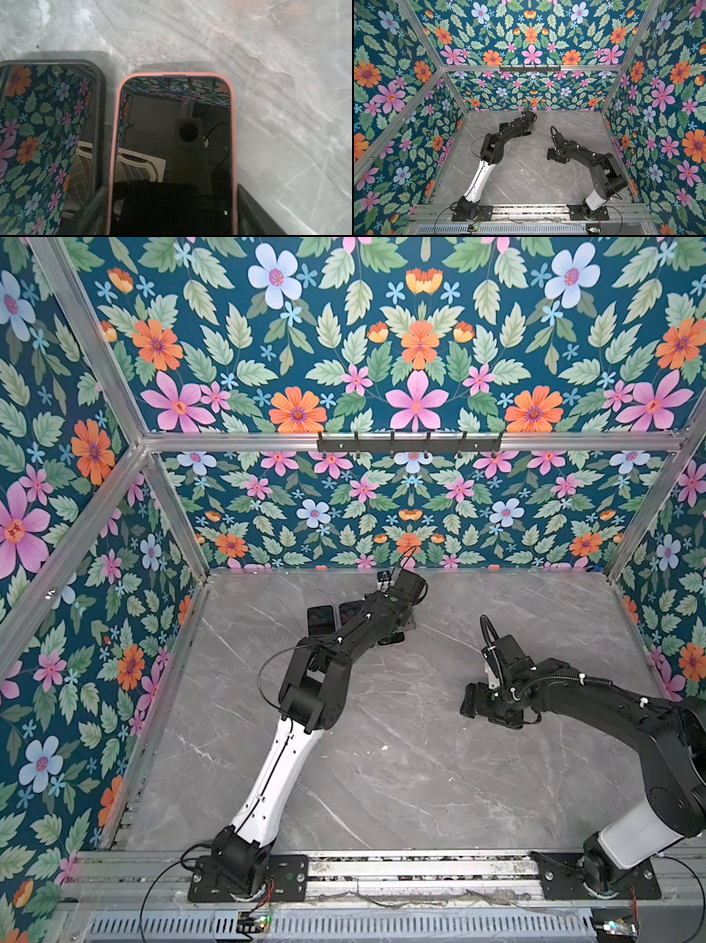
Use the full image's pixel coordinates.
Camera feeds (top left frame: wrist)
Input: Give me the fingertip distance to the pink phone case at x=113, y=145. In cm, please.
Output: around 4.5 centimetres
